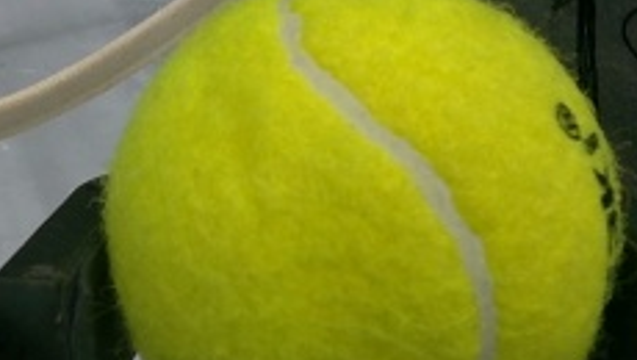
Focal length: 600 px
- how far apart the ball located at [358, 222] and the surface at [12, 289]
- 4.0 cm
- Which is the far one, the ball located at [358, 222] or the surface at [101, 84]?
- the surface at [101, 84]
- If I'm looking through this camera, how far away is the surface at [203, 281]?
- 5.8 cm
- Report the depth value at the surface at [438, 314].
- 5.6 cm
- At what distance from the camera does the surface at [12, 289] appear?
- 6.6 cm
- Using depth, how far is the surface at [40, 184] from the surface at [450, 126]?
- 33.3 cm
